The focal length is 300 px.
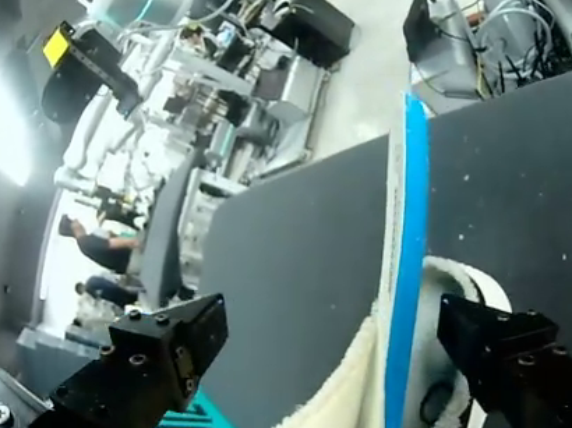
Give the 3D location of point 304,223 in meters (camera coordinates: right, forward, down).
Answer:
(0.021, 0.336, 0.011)

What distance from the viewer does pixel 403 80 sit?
1.311 metres

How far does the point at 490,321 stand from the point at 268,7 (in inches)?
92.27

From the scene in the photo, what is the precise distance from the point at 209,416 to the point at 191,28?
7.754ft

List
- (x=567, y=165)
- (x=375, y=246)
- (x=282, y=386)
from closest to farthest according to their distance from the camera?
1. (x=567, y=165)
2. (x=375, y=246)
3. (x=282, y=386)

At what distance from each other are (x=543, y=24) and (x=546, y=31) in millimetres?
30

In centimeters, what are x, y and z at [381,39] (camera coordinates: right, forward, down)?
(58.0, 157.9, -112.0)

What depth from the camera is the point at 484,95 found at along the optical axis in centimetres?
72.3

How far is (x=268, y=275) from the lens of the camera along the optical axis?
0.371m

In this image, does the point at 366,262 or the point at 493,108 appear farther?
the point at 366,262

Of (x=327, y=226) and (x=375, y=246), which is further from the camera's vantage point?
(x=327, y=226)

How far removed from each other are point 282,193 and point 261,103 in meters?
2.026

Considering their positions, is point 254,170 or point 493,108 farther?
point 254,170

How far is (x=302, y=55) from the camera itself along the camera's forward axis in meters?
1.949

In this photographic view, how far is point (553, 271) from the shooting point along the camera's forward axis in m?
0.112

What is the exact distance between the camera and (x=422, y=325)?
0.495 feet

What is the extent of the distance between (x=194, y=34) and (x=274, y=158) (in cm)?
118.2

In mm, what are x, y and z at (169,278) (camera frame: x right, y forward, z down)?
(-480, 1119, 261)

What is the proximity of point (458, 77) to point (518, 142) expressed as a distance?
0.778 metres

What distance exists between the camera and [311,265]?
0.993ft

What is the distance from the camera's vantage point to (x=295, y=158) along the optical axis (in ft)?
6.010

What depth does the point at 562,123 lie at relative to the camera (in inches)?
4.70

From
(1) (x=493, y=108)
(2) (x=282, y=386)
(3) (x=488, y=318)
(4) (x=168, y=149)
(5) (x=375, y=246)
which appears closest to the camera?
(3) (x=488, y=318)
